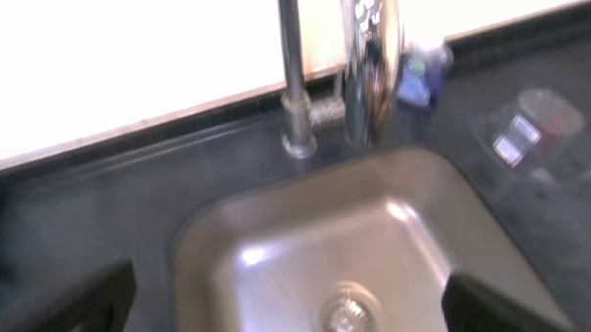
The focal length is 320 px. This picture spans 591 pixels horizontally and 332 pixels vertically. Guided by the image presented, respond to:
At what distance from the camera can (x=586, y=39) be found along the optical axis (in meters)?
0.517

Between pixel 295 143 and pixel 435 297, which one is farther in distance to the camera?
pixel 295 143

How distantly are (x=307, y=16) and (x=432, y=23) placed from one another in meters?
0.203

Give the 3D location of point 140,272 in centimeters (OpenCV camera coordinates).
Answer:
(-18.3, 12.5, 36.8)

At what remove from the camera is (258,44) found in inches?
16.03

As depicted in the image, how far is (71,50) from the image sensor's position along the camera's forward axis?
0.337 metres

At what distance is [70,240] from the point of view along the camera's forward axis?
388 millimetres

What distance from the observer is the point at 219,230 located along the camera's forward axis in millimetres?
421

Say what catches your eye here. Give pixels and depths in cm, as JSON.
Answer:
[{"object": "tall metal tap", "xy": [290, 79], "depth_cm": 36.3}]

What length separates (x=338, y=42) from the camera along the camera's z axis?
451 millimetres

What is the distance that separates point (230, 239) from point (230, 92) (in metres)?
0.204

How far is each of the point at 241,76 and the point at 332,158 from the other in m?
0.168

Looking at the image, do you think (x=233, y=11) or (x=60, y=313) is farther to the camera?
(x=233, y=11)

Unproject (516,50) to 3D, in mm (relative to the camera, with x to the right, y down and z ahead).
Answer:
(354, -186, 514)

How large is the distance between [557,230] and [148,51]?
52.6 centimetres

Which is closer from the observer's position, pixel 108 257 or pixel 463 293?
pixel 463 293

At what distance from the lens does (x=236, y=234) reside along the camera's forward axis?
1.363ft

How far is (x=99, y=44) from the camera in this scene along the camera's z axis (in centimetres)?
34.2
